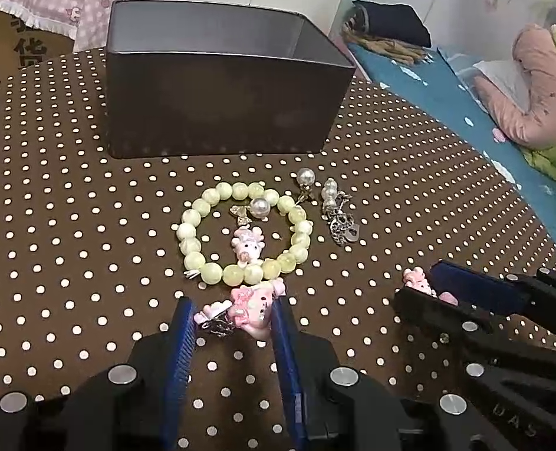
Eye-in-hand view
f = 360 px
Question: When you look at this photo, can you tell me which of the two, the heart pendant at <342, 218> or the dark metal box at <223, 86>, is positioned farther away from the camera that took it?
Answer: The heart pendant

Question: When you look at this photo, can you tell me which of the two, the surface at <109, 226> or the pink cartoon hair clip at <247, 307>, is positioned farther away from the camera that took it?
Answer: The surface at <109, 226>

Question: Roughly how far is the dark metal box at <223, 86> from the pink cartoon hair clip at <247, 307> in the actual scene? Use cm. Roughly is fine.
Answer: 12 centimeters

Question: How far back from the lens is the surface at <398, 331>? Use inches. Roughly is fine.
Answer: 7 inches

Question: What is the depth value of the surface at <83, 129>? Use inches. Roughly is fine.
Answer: 8 inches

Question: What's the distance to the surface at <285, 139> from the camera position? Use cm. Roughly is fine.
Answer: 23 centimeters

